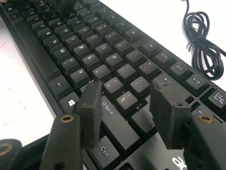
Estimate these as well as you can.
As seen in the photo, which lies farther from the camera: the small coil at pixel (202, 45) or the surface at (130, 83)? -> The small coil at pixel (202, 45)
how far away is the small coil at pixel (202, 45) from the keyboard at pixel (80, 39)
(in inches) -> Approximately 5.6 in
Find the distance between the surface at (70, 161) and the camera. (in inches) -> Approximately 1.9 in
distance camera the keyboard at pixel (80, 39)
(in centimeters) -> Approximately 18.0 cm
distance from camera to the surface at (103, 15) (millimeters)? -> Approximately 196 mm
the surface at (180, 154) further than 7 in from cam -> No
